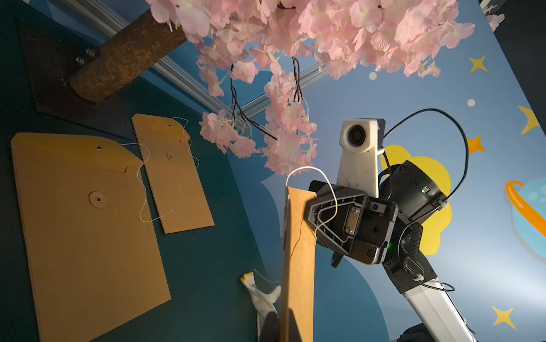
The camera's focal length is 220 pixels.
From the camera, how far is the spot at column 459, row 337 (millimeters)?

325

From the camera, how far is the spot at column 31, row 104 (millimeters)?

300

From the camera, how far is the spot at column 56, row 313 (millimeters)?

228

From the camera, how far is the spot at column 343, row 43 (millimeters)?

287

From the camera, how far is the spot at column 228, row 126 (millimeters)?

355

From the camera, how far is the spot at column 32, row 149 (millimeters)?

274

